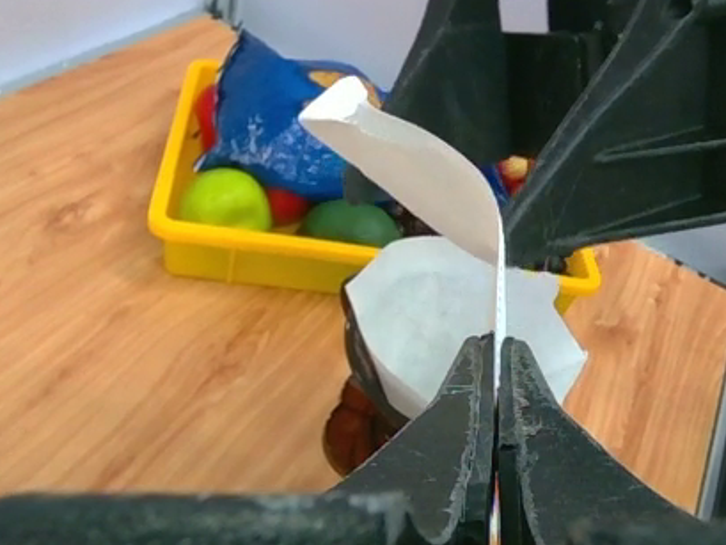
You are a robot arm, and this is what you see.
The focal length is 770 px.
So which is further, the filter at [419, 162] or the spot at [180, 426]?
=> the spot at [180, 426]
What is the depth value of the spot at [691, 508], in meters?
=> 0.571 m
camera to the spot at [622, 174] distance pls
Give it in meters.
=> 0.205 m
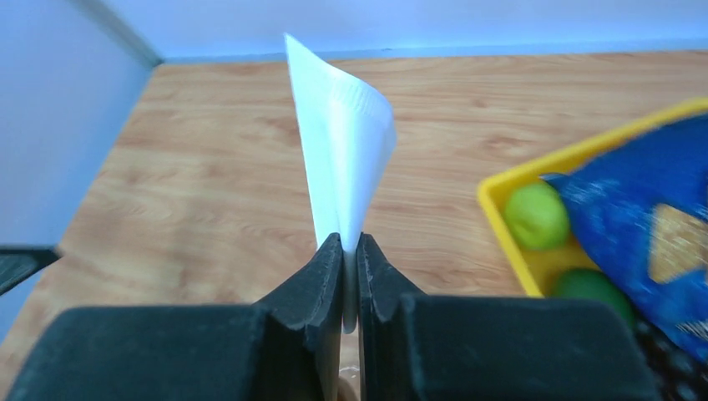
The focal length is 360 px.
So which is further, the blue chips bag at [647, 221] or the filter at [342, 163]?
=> the blue chips bag
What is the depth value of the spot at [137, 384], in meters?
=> 0.030 m
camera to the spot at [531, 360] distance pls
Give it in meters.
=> 0.031 m
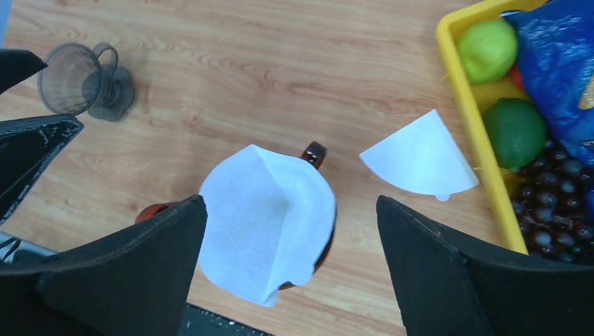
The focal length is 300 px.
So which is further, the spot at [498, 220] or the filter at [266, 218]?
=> the spot at [498, 220]
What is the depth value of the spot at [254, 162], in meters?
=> 0.211 m
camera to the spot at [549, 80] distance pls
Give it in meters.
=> 0.308 m
